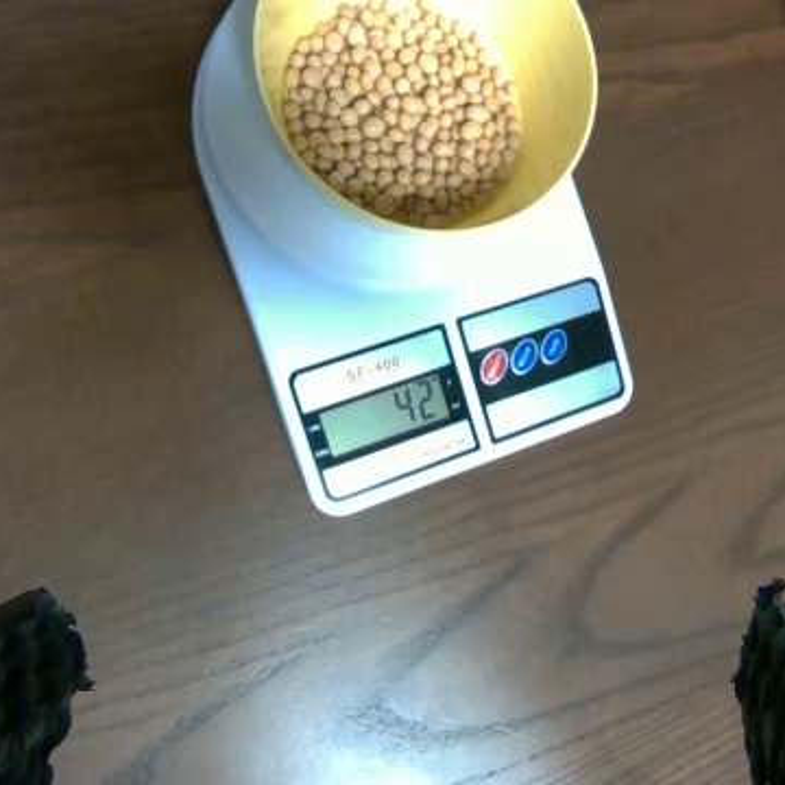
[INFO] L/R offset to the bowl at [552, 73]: 52 millimetres to the right.
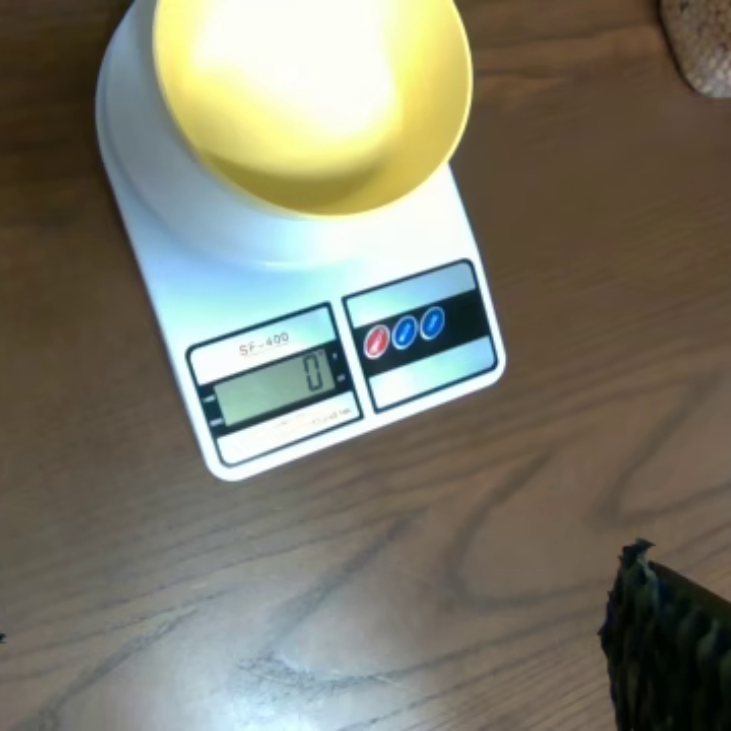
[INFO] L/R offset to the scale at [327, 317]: 11 millimetres to the right.
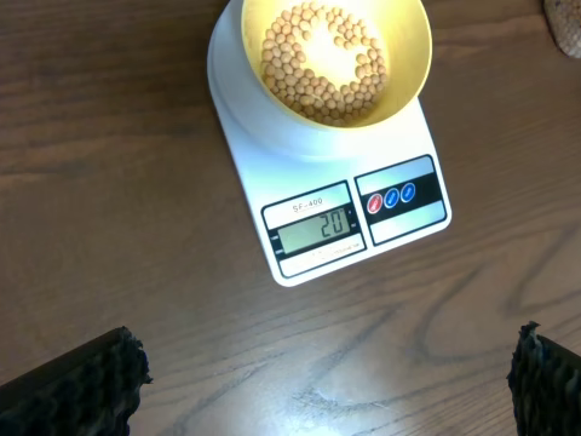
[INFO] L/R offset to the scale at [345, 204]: 11 millimetres to the right.
